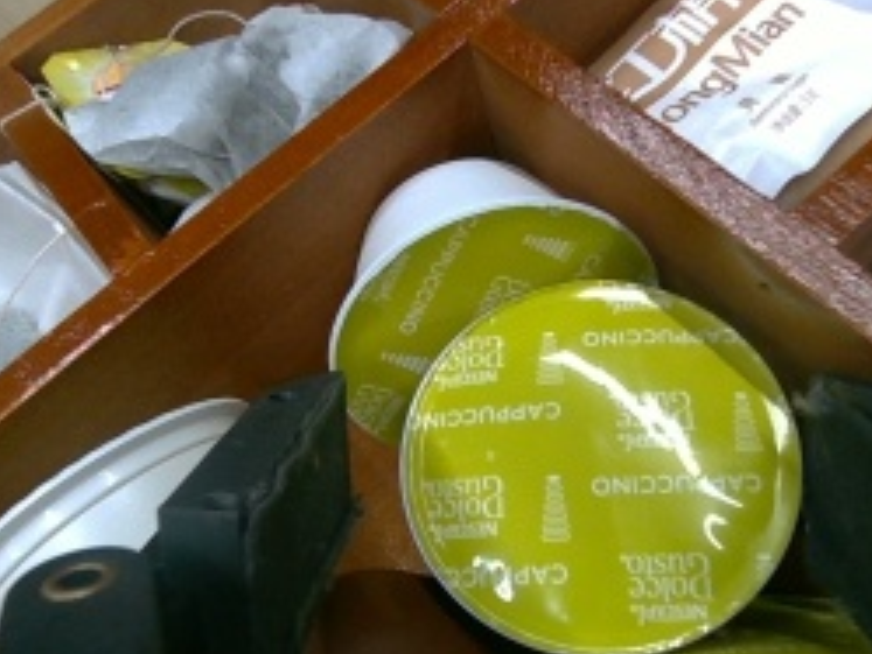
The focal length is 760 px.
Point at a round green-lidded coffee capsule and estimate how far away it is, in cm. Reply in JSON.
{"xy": [600, 466], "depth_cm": 9.9}
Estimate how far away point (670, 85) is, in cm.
12.8
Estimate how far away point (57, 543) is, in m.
0.098
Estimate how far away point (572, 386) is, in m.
0.103
